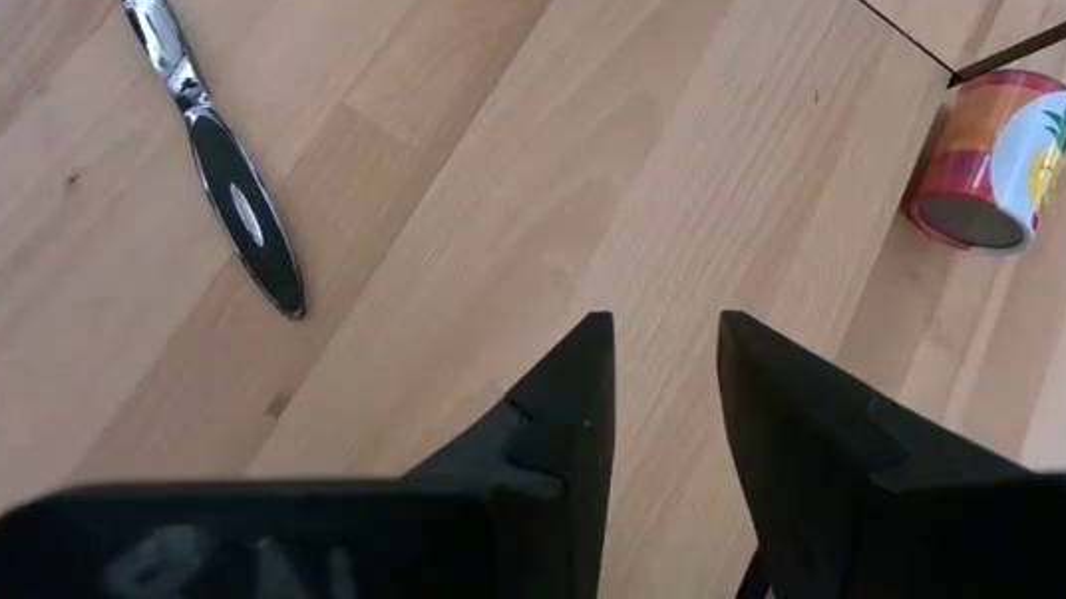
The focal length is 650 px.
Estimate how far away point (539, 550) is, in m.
0.045
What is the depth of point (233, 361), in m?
0.265
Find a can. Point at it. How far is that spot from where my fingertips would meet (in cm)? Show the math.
Where the fingertips would meet: at (672, 351), depth ≈ 10.9 cm
Can: at (977, 199), depth ≈ 33.0 cm
Forward = object depth − fingertip depth = 33.0 − 10.9 = 22.1 cm
Right of the fingertips ≈ 17.9 cm
Down from the fingertips ≈ -4.0 cm
Straight-line distance = √(forward² + right² + down²) = √(22.1² + 17.9² + (-4.0)²) = 28.7 cm
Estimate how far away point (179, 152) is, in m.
0.269
